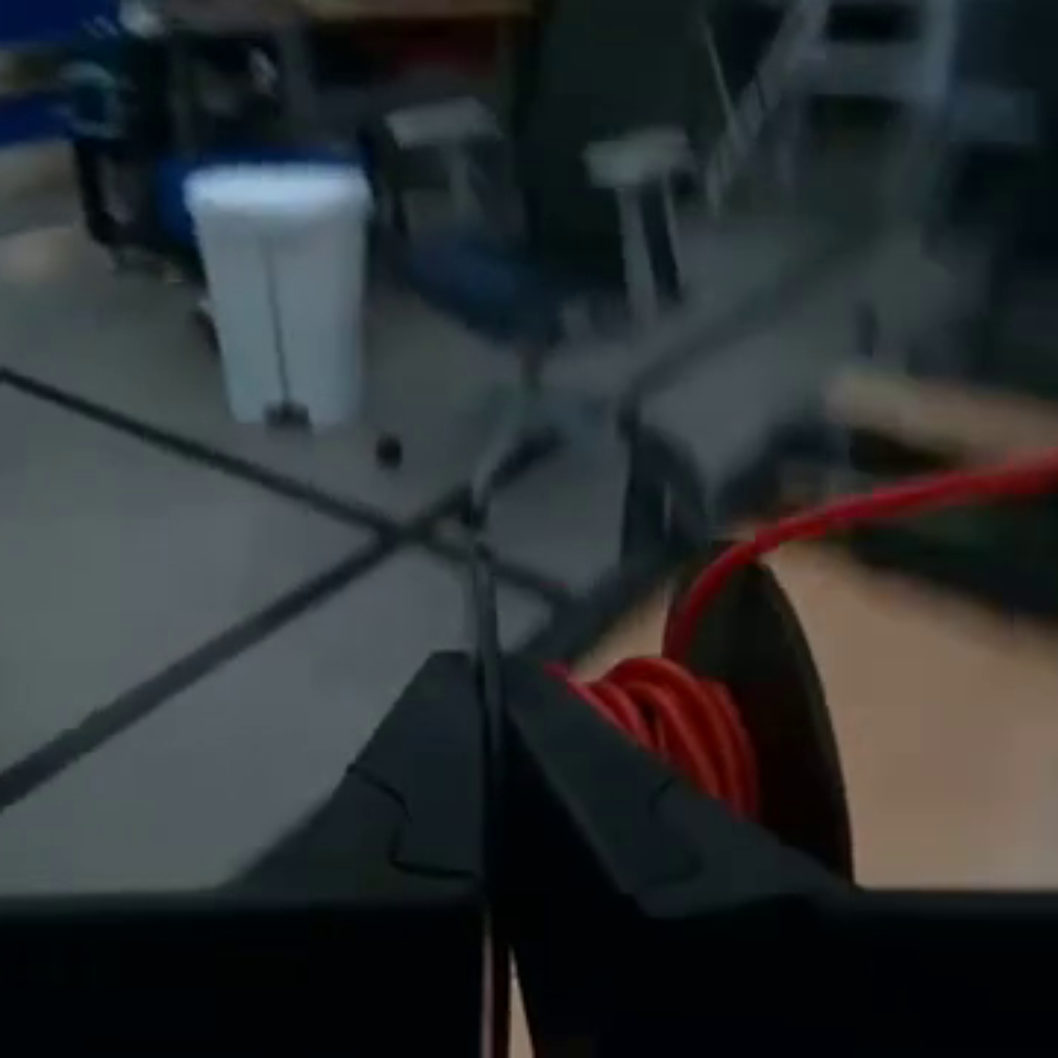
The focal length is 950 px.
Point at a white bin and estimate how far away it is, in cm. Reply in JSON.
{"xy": [280, 216], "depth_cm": 223.9}
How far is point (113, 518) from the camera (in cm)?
216.1
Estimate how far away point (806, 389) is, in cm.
264.6
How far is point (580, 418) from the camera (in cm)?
224.0
